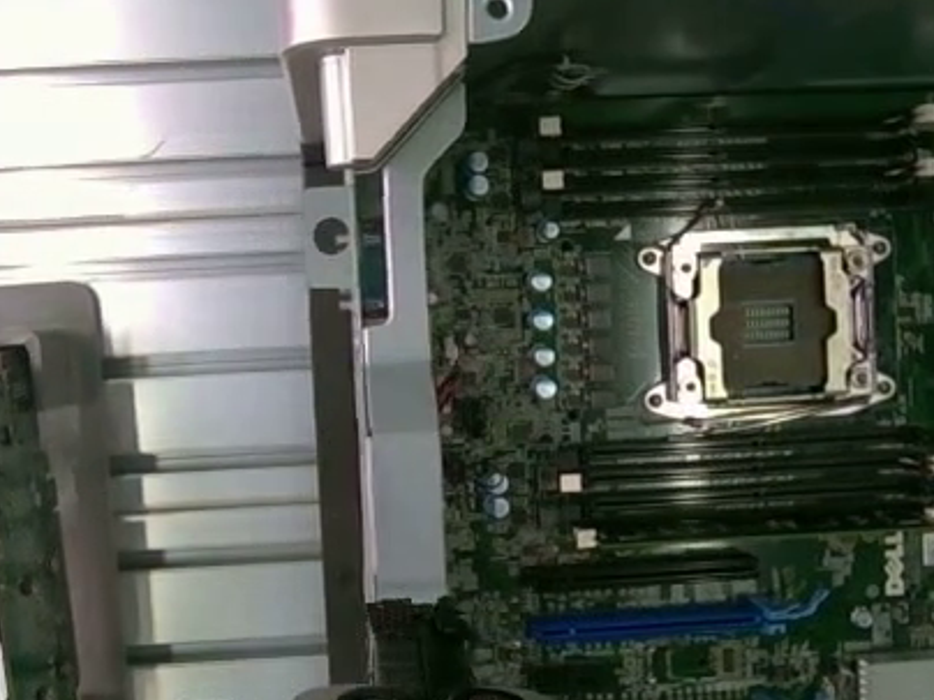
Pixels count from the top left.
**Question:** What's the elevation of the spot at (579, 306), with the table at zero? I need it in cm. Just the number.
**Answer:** 1.7

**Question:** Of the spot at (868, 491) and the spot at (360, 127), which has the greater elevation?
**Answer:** spot at (360, 127)

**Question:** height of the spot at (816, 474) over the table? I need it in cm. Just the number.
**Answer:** 1.8

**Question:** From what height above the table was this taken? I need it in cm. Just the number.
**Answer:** 37.3

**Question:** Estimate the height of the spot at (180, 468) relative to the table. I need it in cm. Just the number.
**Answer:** 0.0

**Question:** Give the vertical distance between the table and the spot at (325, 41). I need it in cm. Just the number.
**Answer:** 16.5

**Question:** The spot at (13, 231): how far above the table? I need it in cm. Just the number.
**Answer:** 0.0

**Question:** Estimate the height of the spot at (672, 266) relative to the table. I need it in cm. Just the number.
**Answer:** 1.9

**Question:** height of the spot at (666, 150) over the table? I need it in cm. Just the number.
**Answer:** 1.8

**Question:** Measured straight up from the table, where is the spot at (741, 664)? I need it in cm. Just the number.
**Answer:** 1.6

